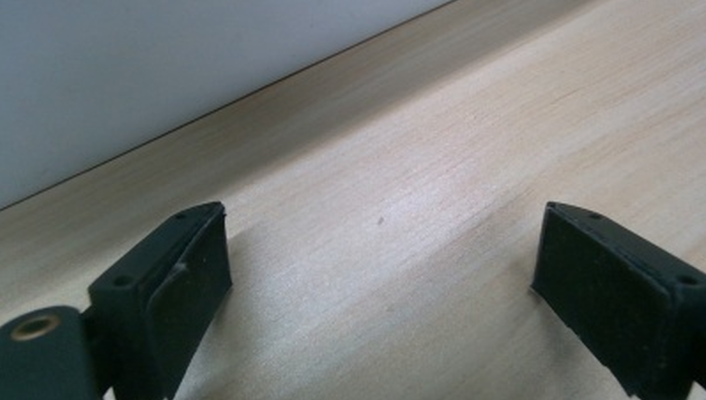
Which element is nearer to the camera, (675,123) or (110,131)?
(110,131)

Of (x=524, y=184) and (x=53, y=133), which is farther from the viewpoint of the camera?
(x=524, y=184)

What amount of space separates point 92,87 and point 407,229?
0.087 m

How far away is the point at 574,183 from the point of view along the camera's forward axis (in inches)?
4.62

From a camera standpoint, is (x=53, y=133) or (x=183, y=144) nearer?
(x=53, y=133)

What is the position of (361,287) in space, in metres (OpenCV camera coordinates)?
(0.002, 0.023, 0.101)

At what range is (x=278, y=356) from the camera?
0.306 feet

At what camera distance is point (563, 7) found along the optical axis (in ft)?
0.493

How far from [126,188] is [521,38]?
5.67 inches

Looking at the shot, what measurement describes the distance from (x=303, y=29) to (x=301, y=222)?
0.057m

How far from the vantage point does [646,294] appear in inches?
2.46

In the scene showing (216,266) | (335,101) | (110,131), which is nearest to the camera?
(216,266)

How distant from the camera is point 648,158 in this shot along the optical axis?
0.122m

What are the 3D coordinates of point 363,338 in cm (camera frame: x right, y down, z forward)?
(0.3, 3.5, 9.6)

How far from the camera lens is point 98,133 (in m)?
0.101

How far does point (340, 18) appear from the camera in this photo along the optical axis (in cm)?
11.7

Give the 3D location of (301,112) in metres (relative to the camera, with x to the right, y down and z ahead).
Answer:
(-0.017, -0.028, 0.123)

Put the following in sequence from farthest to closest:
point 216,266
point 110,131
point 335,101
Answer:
1. point 335,101
2. point 110,131
3. point 216,266

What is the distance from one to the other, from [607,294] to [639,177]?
2.71 inches

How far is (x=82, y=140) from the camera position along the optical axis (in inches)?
3.92

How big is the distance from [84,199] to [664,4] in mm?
220

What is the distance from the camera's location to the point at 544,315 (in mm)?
100

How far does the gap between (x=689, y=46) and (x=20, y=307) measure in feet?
0.757
